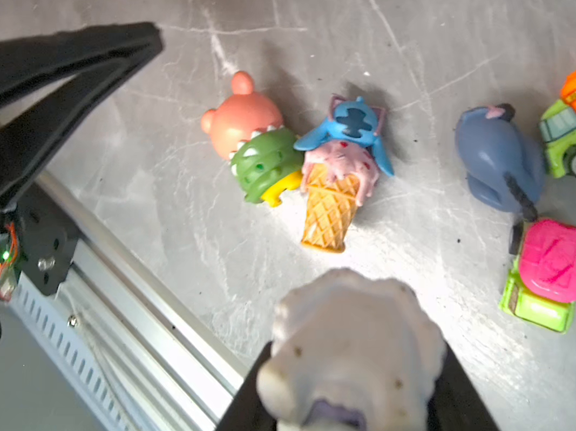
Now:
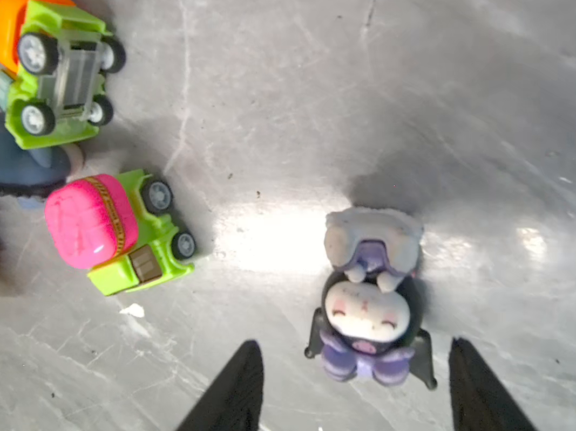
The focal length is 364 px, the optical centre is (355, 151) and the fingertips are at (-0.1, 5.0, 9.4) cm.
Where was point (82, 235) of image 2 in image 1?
[563, 273]
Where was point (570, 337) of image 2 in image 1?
out of view
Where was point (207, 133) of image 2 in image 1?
out of view
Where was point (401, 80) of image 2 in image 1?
out of view
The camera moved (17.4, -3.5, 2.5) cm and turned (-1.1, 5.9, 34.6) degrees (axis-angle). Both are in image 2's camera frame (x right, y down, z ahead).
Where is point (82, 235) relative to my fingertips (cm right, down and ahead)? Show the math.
Match in image 1: (563, 273)
Lens distortion: small
With the camera's turn undone = (563, 273) rotated by (1.1, -5.9, -34.6) degrees = (545, 139)
Shift in x = 545 - 82 = 463 px
Pixels from centre = 545 - 355 = 190 px
Depth = (focal length × move right - pixels from centre × move ahead) / shift = (364 × 17.4 - 190 × 2.5) / 463 = (6333.6 - 475) / 463 = 5858.6 / 463 = 12.7 cm
Right of the camera = (x - centre x) × depth / focal length = (82 - 355) × 12.7 / 364 = -9.5 cm
Down from the camera = (y - centre y) × depth / focal length = (235 - 151) × 12.7 / 364 = 2.9 cm
From the fingertips = (right, down, depth) - fingertips = (-9.5, 2.9, 12.7) - (-0.1, 5.0, 9.4) = (-9.4, -2.1, 3.3) cm
Between the fingers? no
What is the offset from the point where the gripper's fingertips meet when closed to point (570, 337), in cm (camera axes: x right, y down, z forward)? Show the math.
Match in image 1: out of view, so can't triangulate
Depth by eye ≈ 13.9 cm
Right of the camera ≈ 8.2 cm
Down from the camera ≈ 6.7 cm
From the fingertips = (right, down, depth) - fingertips = (8.2, 6.7, 13.9) - (-0.1, 5.0, 9.4) = (8.3, 1.7, 4.5) cm
Between the fingers? no
